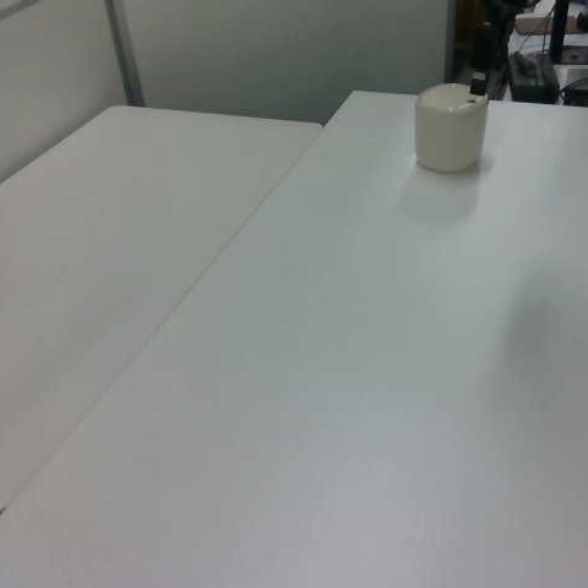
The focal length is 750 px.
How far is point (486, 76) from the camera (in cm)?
100.7
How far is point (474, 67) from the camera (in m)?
0.982
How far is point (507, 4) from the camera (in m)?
0.956
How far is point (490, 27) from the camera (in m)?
0.950
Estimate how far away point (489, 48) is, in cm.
96.1
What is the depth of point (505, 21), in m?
0.989
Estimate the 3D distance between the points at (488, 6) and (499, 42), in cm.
4.9
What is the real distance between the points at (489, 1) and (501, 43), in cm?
5.7
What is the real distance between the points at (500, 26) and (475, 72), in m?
0.065
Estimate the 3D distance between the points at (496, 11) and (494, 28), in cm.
3.0
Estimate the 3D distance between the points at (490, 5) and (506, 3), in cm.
2.0
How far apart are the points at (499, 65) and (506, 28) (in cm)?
10.2
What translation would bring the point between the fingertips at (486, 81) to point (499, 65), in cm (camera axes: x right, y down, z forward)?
2.3, -3.0, 2.3
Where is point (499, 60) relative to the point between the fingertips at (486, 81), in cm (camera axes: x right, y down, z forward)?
2.2, -3.6, 1.9
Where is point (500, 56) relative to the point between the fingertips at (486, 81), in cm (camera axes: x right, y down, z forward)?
2.3, -4.0, 1.5
